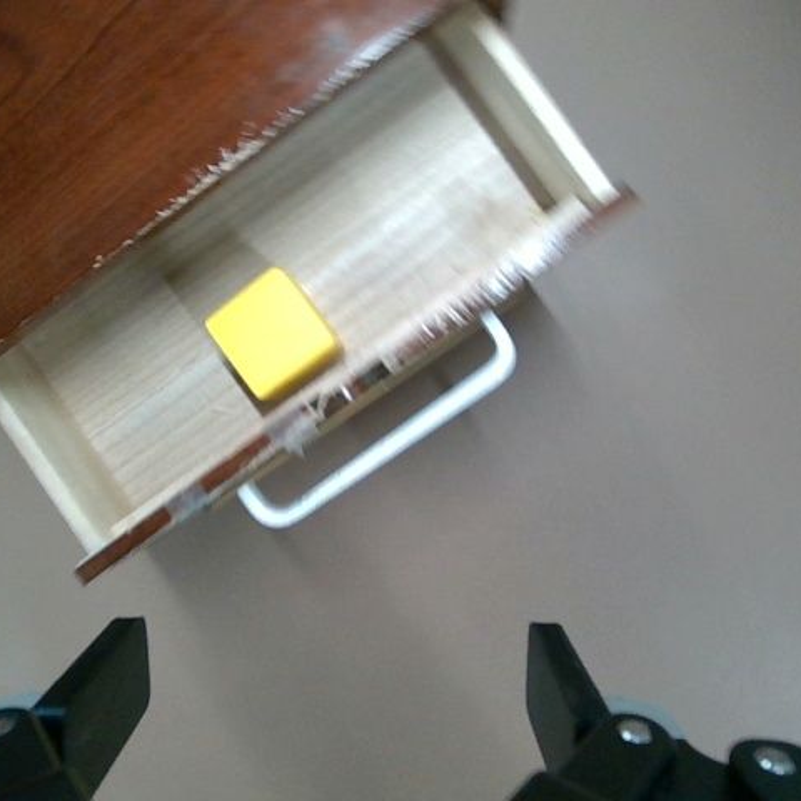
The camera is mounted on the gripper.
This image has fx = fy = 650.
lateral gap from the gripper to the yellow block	Left by 4.4 centimetres
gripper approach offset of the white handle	17.6 centimetres
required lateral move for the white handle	Left
